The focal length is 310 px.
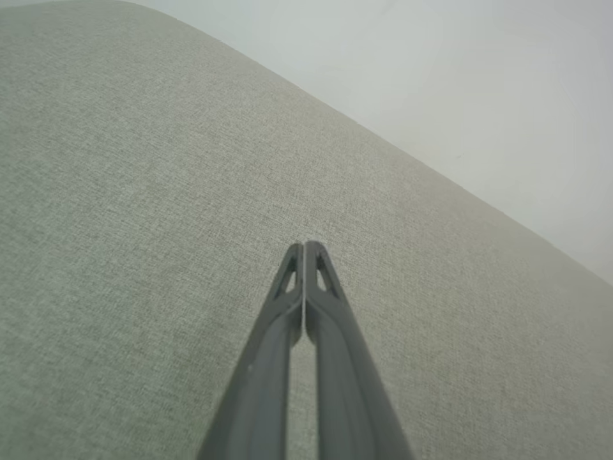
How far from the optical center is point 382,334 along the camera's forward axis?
19.6 cm

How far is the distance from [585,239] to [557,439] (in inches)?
26.02

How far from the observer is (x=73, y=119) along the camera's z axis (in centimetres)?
19.5

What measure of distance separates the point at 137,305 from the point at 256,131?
0.18 m

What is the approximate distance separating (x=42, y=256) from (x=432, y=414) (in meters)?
0.22

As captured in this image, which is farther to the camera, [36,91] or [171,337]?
[36,91]

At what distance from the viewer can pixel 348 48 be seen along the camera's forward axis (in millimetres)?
554

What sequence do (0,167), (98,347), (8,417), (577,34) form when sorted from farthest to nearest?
(577,34), (0,167), (98,347), (8,417)

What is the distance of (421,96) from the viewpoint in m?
0.58

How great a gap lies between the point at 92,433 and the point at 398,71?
2.060 feet

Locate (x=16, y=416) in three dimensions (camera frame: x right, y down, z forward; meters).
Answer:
(-0.106, 0.068, 0.103)

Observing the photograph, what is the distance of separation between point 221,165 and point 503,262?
11.74 inches

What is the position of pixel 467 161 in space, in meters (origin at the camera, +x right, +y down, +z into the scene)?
(0.323, -0.136, 0.631)

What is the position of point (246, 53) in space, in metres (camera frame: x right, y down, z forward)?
(-0.110, -0.326, 0.580)

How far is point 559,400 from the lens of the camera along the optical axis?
0.23 meters

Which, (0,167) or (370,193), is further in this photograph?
(370,193)

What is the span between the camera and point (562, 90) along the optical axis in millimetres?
535

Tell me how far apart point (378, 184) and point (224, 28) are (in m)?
0.46

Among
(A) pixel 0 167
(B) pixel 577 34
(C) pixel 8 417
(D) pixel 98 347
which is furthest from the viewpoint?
(B) pixel 577 34

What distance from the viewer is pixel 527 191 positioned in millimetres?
643

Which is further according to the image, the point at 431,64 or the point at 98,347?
the point at 431,64

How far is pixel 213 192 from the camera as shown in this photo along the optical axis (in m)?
0.20

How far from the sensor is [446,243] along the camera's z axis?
29.5cm
